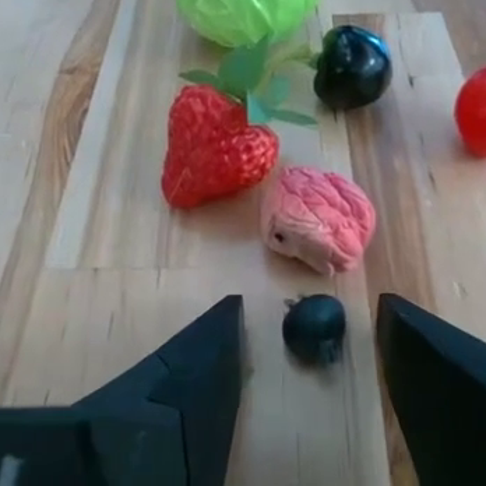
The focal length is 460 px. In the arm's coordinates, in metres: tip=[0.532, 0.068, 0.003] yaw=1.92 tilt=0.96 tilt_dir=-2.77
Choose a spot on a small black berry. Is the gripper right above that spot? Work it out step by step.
Small black berry: pixel (316, 327)
Where the gripper would land: (317, 311)
Gap right in the picture ≈ 0.000 m
Gap up in the picture ≈ -0.006 m
Picture right, in the arm's axes = (cos(yaw), sin(yaw)) = (cos(1.92), sin(1.92)) = (-0.342, 0.940)
Picture up, in the arm's axes = (-sin(yaw), cos(yaw)) = (-0.940, -0.342)
Move = gap right * picture right + gap up * picture up = 0.000 * (-0.342, 0.940) + (-0.006) * (-0.940, -0.342) = (0.006, 0.002) m
Target = tip + move = (0.532, 0.068) + (0.006, 0.002) = (0.538, 0.070) m
Length of the move = sqrt(0.006^2 + 0.002^2) = 0.006 m
Lined up (within 0.02 m)? 0.006 < 0.02, so yes
